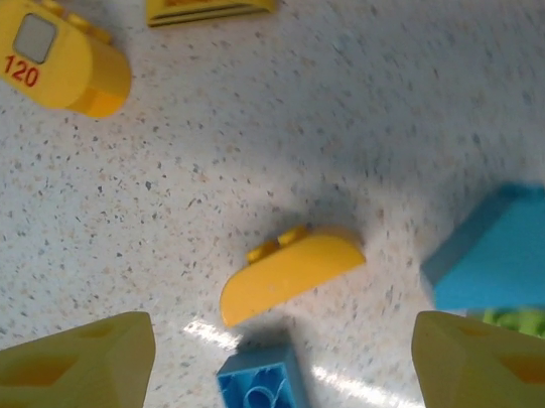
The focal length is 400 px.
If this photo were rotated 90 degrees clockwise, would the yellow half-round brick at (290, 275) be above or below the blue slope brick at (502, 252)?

Above

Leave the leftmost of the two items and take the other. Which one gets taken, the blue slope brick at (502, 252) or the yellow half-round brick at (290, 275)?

The blue slope brick

